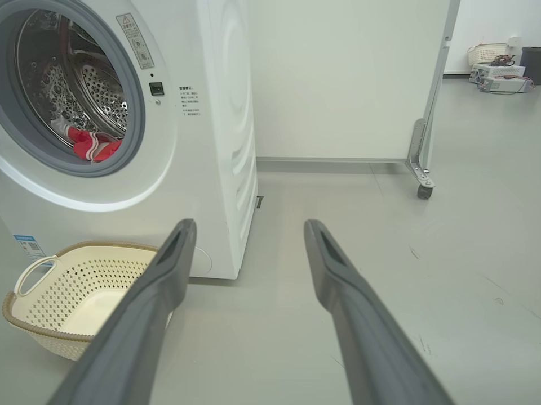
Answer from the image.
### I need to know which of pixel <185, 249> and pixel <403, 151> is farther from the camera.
pixel <403, 151>

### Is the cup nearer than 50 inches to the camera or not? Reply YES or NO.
Not in view.

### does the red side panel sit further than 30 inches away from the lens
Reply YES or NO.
Red side panel not visible.

